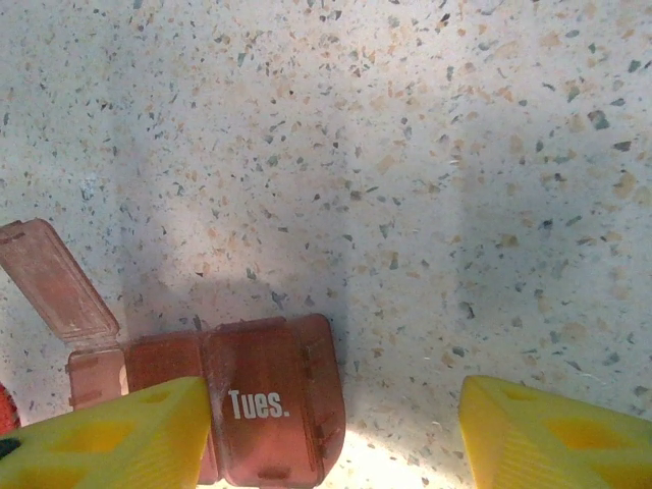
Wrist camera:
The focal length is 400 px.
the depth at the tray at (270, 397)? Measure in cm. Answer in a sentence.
That's 9.4 cm.

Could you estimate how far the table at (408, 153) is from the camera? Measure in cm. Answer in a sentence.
I'd estimate 10.5 cm.

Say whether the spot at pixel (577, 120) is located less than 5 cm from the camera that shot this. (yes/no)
No

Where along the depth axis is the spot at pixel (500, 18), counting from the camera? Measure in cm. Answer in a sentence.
Its depth is about 9.6 cm.

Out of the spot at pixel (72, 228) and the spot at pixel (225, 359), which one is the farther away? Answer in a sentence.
I think the spot at pixel (72, 228).

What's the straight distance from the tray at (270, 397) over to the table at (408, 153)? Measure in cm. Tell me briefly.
Looks like 7.0 cm.

